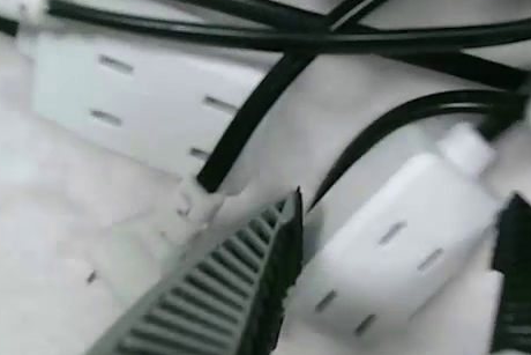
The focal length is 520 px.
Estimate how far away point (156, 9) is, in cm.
11.3
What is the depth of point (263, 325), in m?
0.10
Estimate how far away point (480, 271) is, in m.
0.14
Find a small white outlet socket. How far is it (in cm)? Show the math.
Location: (386, 256)
Endpoints: (322, 327), (493, 155)
Apparent span = sqrt((493 - 322)^2 + (327 - 155)^2) = 243 px
Physical span ≈ 5.9 cm
Depth = focal length * physical span / apparent span = 520 * 5.9 / 243 = 12.6 cm
